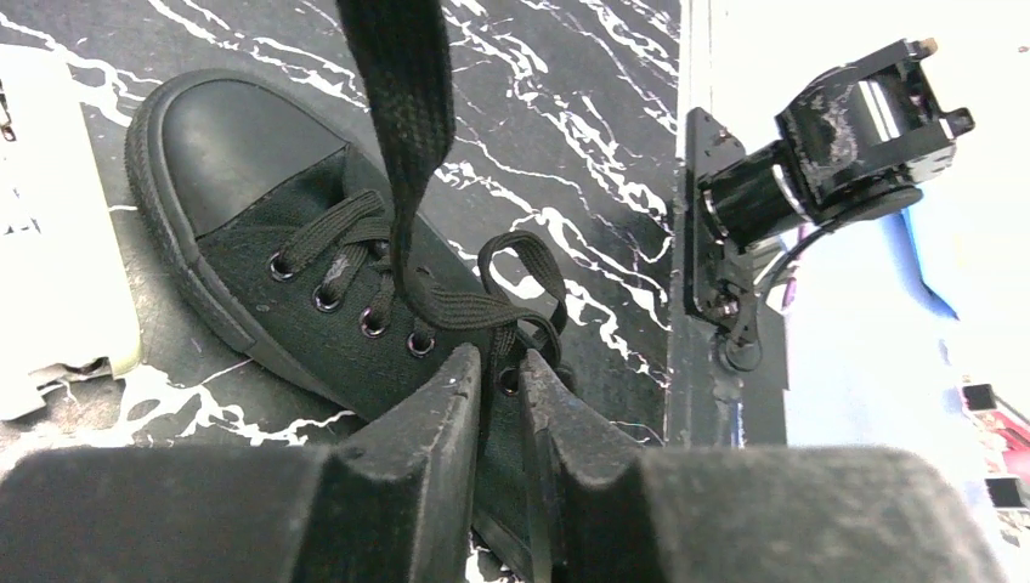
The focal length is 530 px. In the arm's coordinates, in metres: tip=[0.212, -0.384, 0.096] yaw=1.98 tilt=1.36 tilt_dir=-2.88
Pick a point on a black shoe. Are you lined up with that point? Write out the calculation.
Black shoe: pixel (262, 193)
Spot straight below the gripper: (386, 411)
Offset right in the picture ≈ -0.066 m
Offset up in the picture ≈ 0.049 m
Picture right, in the arm's axes = (cos(yaw), sin(yaw)) = (cos(1.98), sin(1.98)) = (-0.398, 0.917)
Picture up, in the arm's axes = (-sin(yaw), cos(yaw)) = (-0.917, -0.398)
Move = offset right × picture right + offset up × picture up = -0.066 × (-0.398, 0.917) + 0.049 × (-0.917, -0.398) = (-0.019, -0.080) m
New position = tip + move = (0.212, -0.384) + (-0.019, -0.080) = (0.193, -0.464) m
Length of the move = √((-0.019)² + (-0.080)²) = 0.082 m
Lined up (within 0.02 m)? 0.082 ≥ 0.02, so no
